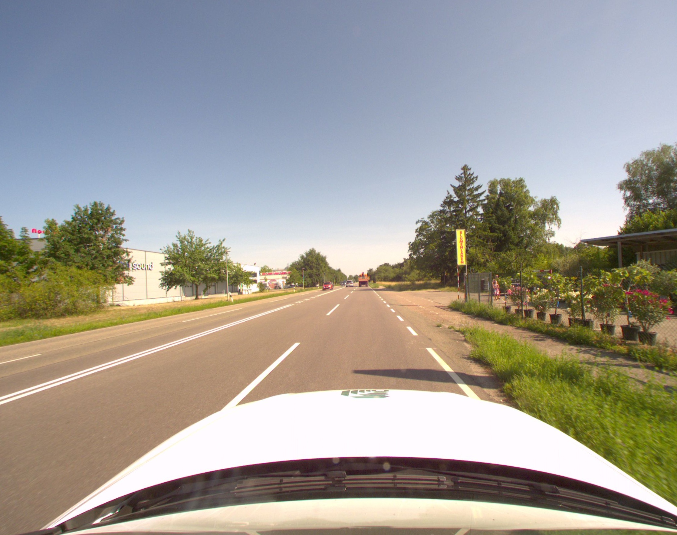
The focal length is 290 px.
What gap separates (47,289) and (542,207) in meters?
59.8

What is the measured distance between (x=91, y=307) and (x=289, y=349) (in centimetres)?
1773

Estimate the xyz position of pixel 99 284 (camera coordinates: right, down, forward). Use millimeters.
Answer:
(-17804, 1319, 23563)

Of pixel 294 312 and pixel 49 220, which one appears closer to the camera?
pixel 294 312

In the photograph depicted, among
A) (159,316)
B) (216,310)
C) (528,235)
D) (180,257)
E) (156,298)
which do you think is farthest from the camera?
(156,298)

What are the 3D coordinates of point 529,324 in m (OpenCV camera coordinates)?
(5.91, 1.73, 8.52)

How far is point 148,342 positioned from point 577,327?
10.9 meters

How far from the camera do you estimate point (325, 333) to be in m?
8.39

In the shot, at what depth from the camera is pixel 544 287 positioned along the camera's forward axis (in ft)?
32.1

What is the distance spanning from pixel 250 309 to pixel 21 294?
12665 millimetres

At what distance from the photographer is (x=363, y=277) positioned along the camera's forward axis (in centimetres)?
7545

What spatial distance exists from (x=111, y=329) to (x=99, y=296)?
8676mm

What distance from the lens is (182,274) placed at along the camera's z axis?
113ft

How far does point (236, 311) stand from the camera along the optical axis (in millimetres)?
17489

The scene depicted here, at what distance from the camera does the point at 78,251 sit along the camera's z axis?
24.1 m

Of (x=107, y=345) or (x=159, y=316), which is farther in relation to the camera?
(x=159, y=316)

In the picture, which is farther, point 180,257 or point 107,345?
point 180,257

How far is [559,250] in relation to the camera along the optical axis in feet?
144

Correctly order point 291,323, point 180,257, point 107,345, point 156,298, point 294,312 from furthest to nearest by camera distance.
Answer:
point 156,298 → point 180,257 → point 294,312 → point 291,323 → point 107,345

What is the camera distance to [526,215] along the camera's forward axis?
44.5 metres

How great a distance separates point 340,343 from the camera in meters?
7.08

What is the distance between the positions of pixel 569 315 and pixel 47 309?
81.2 feet

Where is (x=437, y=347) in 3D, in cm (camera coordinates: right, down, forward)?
(223, 177, 630)
